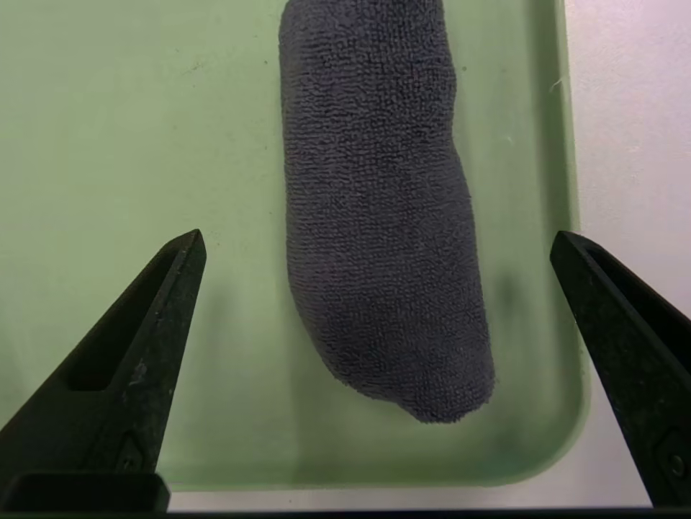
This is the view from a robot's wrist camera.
Operator: What distance is the surface at 522,78 from the camera at in inches? Format: JSON
Robot: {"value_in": 6.0}
Operator: What depth would a depth sensor at the camera report for the tray seen at 64,143 in inches? Format: JSON
Robot: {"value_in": 7.2}
Operator: Could you figure out which of the surface at 519,462 and the surface at 383,326 is farther away? Format: JSON
Robot: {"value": "surface at 519,462"}
Operator: In this photo, does the surface at 496,259 lie less than 16 inches from the point the shot was taken from? Format: JSON
Robot: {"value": true}
Operator: Which is nearer to us in this shot, the surface at 197,199 or the surface at 602,158? Format: JSON
Robot: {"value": "surface at 602,158"}
Operator: i need the depth for the surface at 360,244
I need it in inches. Format: JSON
Robot: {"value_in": 4.9}
Operator: Please estimate how far the surface at 360,244 lies from the tray seen at 64,143. I need it in inches. Format: JSON
Robot: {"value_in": 5.4}
